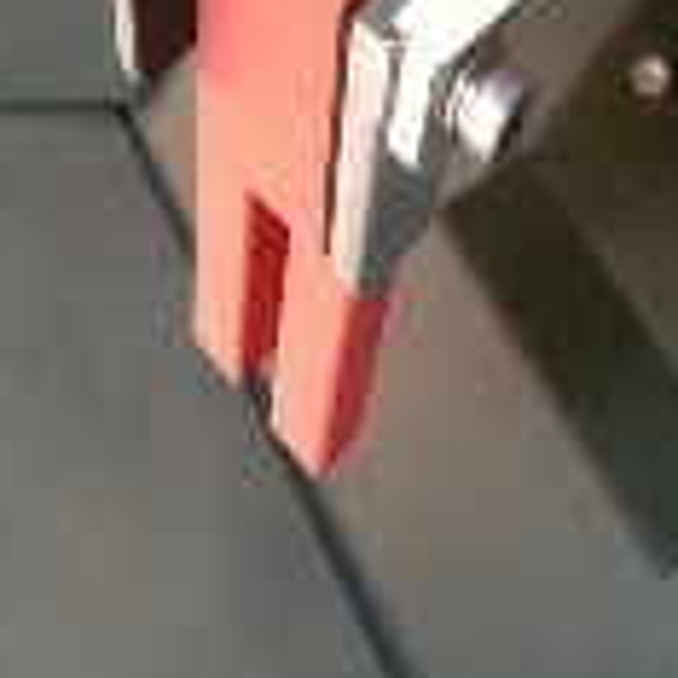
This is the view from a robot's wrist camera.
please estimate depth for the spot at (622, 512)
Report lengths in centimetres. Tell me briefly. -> The z-distance from the camera to the spot at (622, 512) is 29.9 centimetres.
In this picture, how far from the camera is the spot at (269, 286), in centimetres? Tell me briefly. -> The spot at (269, 286) lies at roughly 18.7 centimetres from the camera.
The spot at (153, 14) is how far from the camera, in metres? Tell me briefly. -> The depth of the spot at (153, 14) is 0.145 metres.
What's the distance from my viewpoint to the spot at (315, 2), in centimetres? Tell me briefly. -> The distance from the camera to the spot at (315, 2) is 13.0 centimetres.
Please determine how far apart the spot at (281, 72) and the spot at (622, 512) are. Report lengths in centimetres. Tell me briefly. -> A string stretched from the spot at (281, 72) to the spot at (622, 512) would measure 19.8 centimetres.
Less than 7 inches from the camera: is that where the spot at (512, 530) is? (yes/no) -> no
